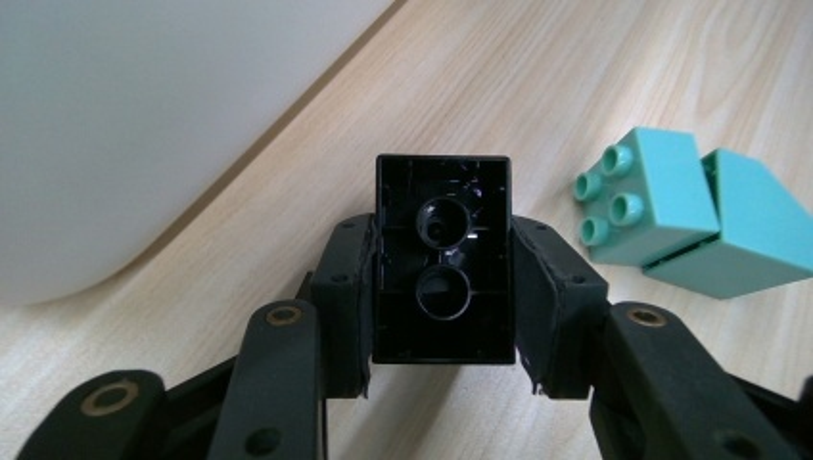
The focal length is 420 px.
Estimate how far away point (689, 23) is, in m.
0.191
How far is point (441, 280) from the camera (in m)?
0.087
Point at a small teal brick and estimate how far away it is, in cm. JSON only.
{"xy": [641, 196], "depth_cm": 11.4}
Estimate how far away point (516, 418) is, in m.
0.115
